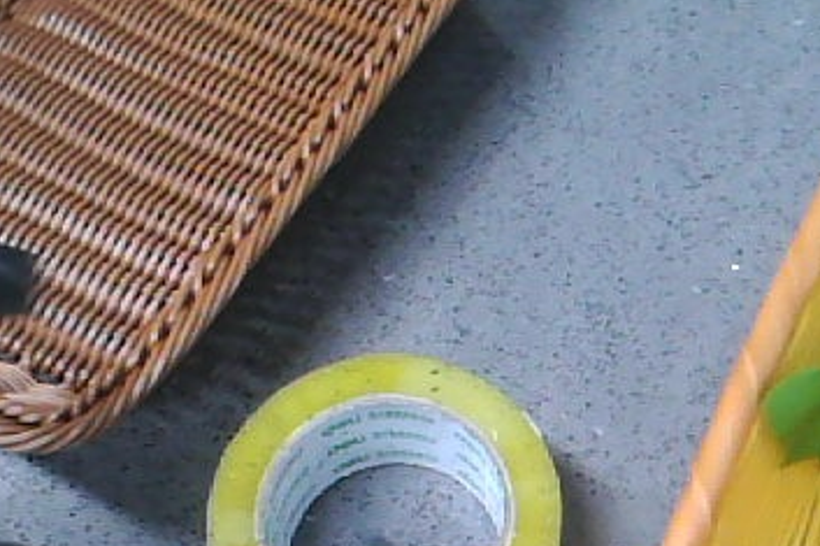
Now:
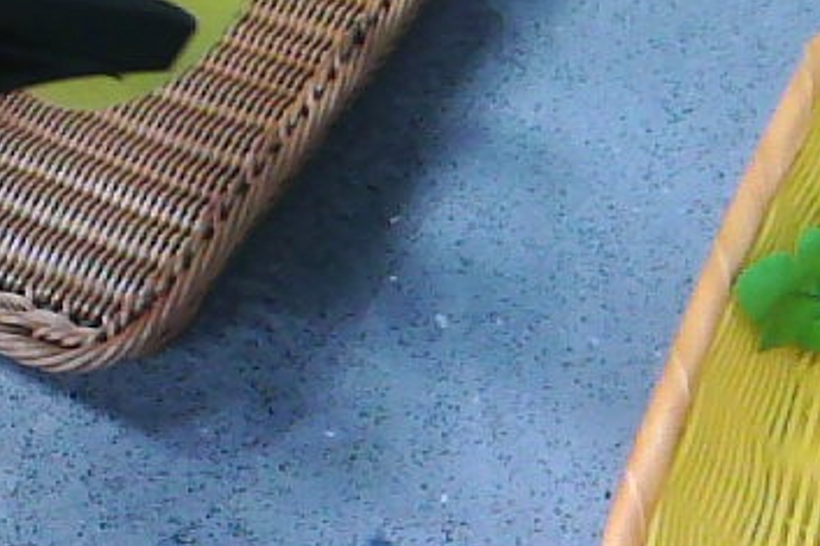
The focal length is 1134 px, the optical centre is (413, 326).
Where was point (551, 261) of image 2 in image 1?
[556, 335]
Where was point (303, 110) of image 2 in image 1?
[299, 160]
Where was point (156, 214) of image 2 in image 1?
[131, 258]
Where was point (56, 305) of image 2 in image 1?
[16, 356]
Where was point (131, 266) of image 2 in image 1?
[101, 315]
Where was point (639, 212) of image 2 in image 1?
[652, 287]
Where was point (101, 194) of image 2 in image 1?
[71, 230]
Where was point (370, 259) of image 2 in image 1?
[361, 320]
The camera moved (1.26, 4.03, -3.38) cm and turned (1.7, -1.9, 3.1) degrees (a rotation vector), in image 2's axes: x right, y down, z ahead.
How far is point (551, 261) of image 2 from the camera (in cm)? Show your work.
In image 1: (556, 335)
Lens distortion: small
With the camera's turn undone = (556, 335) rotated by (-1.7, 1.9, -3.1) degrees = (596, 360)
Parallax in y = 360 − 261 = 99 px
Pixels from centre = 360 − 326 = 34 px
Depth = (focal length × move down − pixels from centre × move ahead) ÷ parallax = (1134 × 4.03 − 34 × (-3.38)) ÷ 99 = (4570.02 − (-114.92)) ÷ 99 = 4684.94 ÷ 99 = 47.3 cm
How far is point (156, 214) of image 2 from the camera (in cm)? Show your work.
In image 1: (131, 258)
Lens distortion: small
With the camera's turn undone = (131, 258) rotated by (-1.7, 1.9, -3.1) degrees = (169, 306)
Parallax in y = 306 − 214 = 92 px
Pixels from centre = 306 − 326 = -20 px
Depth = (focal length × move down − pixels from centre × move ahead) ÷ parallax = (1134 × 4.03 − (-20) × (-3.38)) ÷ 92 = (4570.02 − 67.6) ÷ 92 = 4502.42 ÷ 92 = 48.9 cm
